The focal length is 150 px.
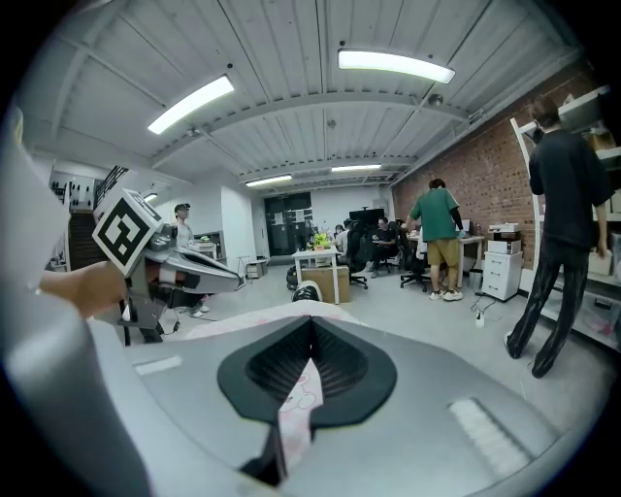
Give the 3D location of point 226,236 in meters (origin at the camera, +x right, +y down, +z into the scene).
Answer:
(-1.949, -0.204, 3.021)

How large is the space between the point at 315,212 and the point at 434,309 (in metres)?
3.951

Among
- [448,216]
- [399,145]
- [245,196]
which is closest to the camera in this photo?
[448,216]

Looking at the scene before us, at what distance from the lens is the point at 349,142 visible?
8.355 ft

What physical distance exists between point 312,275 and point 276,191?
354.9cm

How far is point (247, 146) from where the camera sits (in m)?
2.327

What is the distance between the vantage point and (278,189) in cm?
449.9

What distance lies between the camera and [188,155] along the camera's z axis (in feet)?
6.685

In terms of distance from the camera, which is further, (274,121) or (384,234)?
(384,234)

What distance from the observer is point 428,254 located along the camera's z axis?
1.608 m

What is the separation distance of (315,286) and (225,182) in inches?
122.80

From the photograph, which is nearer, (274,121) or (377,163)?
(274,121)

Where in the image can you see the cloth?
(299, 401)

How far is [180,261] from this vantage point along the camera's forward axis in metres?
0.143

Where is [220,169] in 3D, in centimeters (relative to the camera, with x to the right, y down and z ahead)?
(-210.8, -173.7, 280.4)

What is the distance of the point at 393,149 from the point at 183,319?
5061mm

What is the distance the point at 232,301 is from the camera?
7.513ft

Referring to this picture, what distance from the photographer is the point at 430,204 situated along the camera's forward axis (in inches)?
56.92
